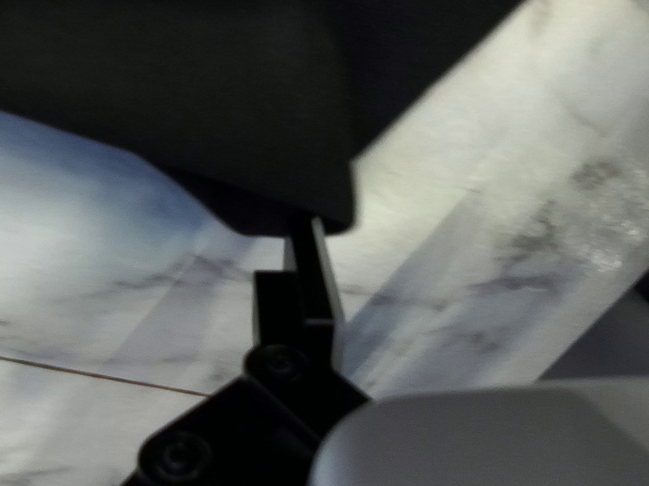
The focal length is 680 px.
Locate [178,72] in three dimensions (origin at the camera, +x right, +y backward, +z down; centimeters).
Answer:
(-2.5, -11.5, -3.0)

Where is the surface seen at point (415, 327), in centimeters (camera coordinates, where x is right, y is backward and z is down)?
(3.4, -27.0, 3.3)

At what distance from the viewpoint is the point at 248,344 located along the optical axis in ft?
0.677

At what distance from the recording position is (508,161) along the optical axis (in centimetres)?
23.6

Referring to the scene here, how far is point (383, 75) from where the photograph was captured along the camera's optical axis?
0.486 feet

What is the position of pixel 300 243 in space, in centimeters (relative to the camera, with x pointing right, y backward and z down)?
(-0.5, -13.8, 0.0)

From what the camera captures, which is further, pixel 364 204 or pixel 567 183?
pixel 567 183

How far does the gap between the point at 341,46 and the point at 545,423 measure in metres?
0.085

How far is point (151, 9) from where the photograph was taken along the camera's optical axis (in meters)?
0.108

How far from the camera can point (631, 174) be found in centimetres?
30.6

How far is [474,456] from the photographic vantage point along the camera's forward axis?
73 millimetres

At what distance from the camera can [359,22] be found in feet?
0.445

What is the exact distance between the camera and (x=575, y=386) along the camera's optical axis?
0.083 metres

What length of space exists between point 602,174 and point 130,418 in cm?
20.6

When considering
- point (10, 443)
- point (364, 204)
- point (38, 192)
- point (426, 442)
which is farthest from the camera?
point (364, 204)

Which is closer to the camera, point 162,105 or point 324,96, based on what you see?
point 162,105

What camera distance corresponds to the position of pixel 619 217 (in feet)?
1.079

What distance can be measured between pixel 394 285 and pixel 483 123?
6.2 cm

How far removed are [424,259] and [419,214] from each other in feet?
0.082

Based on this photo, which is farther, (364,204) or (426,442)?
(364,204)

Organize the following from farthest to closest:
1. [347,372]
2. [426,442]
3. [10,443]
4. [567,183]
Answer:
[567,183], [10,443], [347,372], [426,442]

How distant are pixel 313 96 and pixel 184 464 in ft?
0.246
